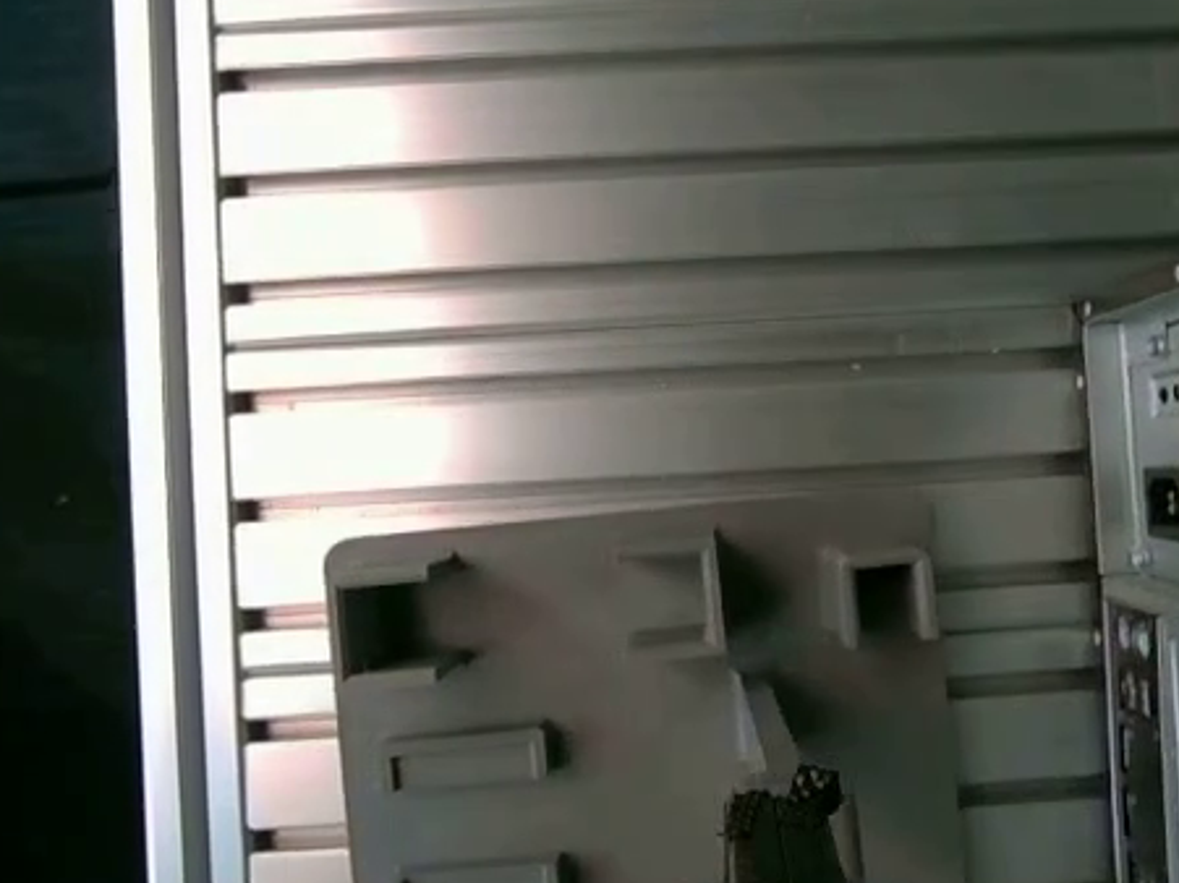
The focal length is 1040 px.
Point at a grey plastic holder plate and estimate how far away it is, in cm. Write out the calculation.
Position in the image: (560, 690)
Edge pixels: (344, 755), (948, 704)
Apparent size = √((948 - 344)² + (755 - 704)²) = 606 px
Physical size ≈ 21.7 cm
Depth = focal length · physical size / apparent size = 1040 · 21.7 / 606 = 37.2 cm
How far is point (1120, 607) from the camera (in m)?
0.359
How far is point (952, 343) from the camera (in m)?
0.382
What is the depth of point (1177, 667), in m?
0.314
